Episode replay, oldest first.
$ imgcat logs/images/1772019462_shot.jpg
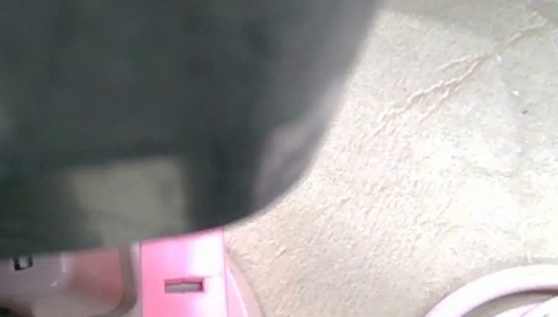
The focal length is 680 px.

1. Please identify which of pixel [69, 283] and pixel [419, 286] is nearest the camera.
pixel [69, 283]
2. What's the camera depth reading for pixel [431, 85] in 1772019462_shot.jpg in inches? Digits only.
8.7
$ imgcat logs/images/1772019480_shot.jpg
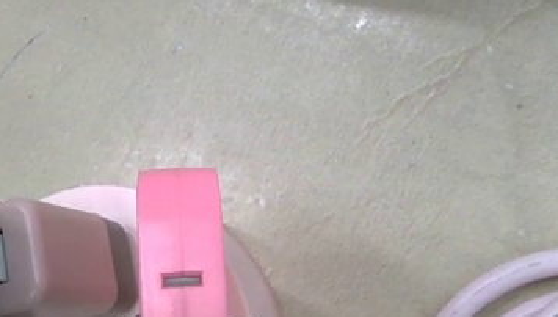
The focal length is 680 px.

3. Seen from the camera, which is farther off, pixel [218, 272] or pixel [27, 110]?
pixel [27, 110]
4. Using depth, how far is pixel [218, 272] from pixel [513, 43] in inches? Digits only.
4.7
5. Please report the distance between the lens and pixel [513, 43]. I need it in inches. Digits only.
7.9
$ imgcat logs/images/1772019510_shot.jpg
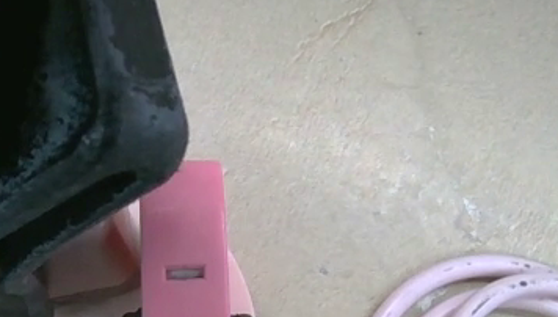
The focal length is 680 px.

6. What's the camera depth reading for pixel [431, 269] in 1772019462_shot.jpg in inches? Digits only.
8.1
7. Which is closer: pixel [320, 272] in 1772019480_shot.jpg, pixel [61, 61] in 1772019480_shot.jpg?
pixel [320, 272] in 1772019480_shot.jpg
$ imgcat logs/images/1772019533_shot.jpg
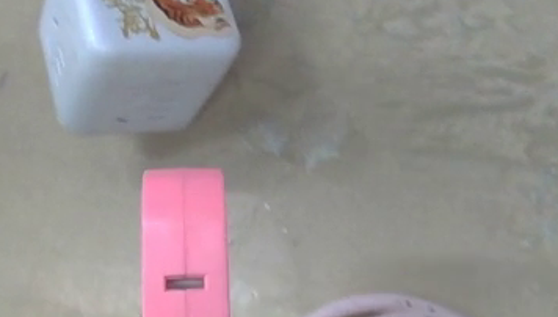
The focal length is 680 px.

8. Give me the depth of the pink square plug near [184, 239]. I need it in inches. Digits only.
4.9
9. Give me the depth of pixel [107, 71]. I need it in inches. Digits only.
8.8
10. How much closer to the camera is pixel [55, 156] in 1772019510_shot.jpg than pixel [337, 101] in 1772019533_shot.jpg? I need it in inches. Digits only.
8.5
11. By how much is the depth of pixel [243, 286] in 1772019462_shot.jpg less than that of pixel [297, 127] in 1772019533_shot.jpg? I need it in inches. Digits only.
2.5
